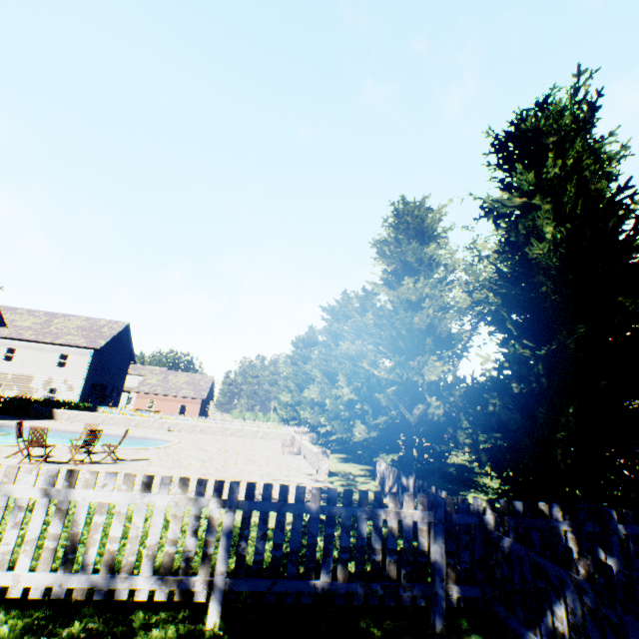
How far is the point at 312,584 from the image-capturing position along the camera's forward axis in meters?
3.75

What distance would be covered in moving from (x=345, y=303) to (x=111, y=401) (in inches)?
1426

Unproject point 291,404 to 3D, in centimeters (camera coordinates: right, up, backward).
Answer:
(-304, -913, -3416)

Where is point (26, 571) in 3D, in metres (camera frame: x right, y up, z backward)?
(-3.09, -2.66, -3.37)

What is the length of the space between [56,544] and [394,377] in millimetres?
12244

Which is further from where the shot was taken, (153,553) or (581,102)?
(581,102)

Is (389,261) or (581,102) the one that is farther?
(389,261)

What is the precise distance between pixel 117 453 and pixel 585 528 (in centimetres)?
1504

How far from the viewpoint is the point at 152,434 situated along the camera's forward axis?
837 inches

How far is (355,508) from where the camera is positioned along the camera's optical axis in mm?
4059

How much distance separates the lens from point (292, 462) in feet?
51.2

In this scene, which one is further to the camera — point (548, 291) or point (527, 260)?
point (527, 260)

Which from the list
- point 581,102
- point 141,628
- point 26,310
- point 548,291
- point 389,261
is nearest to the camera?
point 141,628

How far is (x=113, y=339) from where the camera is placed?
38.2m

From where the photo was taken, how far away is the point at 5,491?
3488 mm

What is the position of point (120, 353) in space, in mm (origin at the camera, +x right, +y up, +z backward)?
(-25249, -4366, -40500)

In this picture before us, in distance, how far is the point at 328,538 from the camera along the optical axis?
3.95 m

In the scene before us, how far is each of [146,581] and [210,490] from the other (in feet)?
19.2

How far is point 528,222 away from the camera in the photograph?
7641 mm

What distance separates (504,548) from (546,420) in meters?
3.33

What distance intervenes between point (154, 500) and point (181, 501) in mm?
299

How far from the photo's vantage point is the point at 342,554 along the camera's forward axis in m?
3.93

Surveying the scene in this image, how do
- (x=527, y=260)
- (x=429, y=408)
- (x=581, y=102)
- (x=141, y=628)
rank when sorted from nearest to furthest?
(x=141, y=628) < (x=527, y=260) < (x=581, y=102) < (x=429, y=408)
